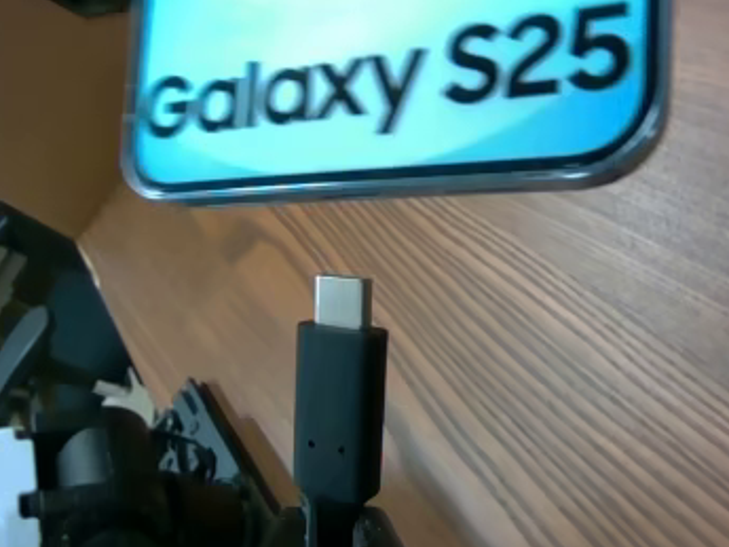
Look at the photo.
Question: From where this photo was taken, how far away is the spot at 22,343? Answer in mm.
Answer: I'd say 1335 mm.

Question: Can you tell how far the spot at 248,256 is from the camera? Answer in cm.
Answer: The depth is 59.6 cm.

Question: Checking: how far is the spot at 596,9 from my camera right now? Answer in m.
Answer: That's 0.069 m.

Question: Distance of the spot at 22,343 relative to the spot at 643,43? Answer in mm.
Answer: I'd say 1464 mm.

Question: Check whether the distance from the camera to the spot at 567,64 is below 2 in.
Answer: No

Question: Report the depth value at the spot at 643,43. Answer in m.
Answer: About 0.067 m.

